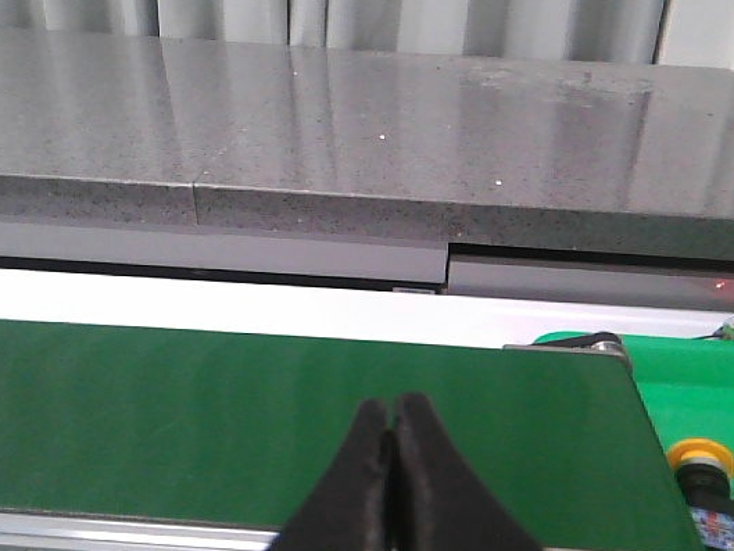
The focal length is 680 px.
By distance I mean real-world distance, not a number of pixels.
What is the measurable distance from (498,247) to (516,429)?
27.4 cm

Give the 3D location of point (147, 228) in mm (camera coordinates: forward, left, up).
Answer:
(624, 197, 43)

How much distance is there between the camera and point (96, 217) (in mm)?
612

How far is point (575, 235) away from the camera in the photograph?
22.83 inches

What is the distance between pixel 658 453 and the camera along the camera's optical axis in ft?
1.161

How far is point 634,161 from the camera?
26.70 inches

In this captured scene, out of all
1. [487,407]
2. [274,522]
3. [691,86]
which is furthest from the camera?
[691,86]

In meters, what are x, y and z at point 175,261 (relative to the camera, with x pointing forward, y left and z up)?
(0.643, 0.178, 0.013)

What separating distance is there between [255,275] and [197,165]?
0.113 m

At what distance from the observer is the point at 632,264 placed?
61.1 centimetres

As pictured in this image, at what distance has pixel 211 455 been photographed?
1.135 ft

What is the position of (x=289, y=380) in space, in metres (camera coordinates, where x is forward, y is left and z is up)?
(0.399, 0.045, -0.061)

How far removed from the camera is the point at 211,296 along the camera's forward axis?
2.013ft

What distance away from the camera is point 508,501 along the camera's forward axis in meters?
0.323

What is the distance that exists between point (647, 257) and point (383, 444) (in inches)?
22.50

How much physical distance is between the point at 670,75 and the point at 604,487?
88.6 cm

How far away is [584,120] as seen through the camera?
0.807m

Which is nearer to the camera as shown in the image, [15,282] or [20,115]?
[15,282]

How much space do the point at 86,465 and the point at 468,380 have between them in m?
0.207

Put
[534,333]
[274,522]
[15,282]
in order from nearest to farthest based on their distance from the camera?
1. [274,522]
2. [534,333]
3. [15,282]

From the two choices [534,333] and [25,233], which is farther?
[25,233]

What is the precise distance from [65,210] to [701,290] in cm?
57.0

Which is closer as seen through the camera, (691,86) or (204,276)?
(204,276)
